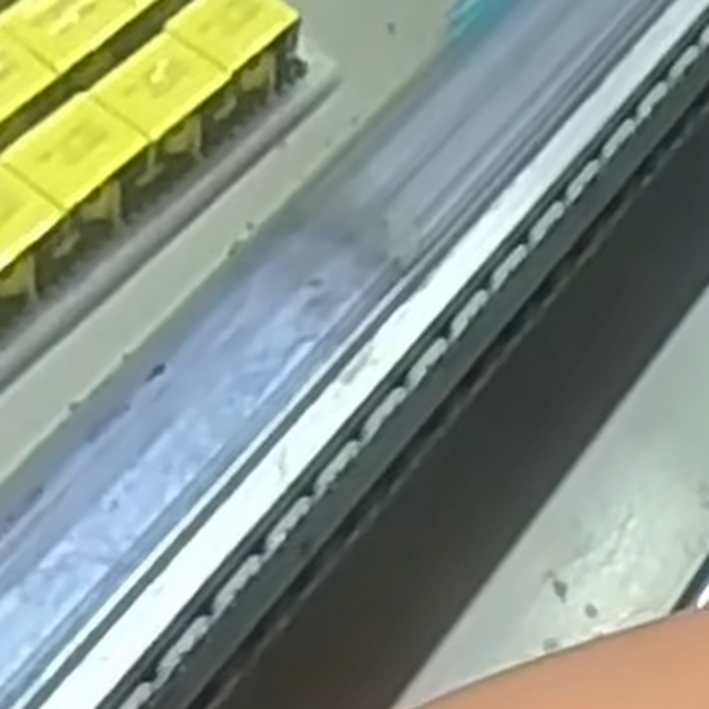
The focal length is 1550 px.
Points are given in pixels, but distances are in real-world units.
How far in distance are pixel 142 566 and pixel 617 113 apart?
18.8 cm

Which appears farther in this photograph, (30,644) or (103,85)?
(103,85)

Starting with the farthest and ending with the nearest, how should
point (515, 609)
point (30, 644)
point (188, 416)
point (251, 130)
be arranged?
point (515, 609)
point (251, 130)
point (188, 416)
point (30, 644)

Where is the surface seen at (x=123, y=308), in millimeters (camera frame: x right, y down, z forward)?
(-55, -11, 375)

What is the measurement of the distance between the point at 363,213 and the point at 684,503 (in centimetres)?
15.6

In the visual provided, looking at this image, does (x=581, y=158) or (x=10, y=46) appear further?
(x=581, y=158)

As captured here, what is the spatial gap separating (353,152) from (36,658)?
0.518 feet

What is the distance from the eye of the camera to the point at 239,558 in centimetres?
34.6

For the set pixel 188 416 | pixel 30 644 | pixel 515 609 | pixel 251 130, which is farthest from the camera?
pixel 515 609

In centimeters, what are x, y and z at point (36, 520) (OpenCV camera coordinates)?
(-6.8, 3.6, 33.8)

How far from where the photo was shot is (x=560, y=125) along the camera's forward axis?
421mm

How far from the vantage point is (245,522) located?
1.139ft

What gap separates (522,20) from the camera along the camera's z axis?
0.44m

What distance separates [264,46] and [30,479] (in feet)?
0.41

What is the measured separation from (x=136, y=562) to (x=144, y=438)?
0.099 ft

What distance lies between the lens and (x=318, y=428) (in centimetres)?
36.1

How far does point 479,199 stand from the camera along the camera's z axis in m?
0.40

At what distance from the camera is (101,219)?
1.227 feet

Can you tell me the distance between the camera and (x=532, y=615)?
0.45 m

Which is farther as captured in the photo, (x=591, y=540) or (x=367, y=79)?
(x=591, y=540)

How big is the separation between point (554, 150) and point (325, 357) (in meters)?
0.10

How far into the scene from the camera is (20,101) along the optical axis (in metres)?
0.37

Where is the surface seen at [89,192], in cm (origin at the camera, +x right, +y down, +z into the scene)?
(-6.1, -3.7, 36.4)
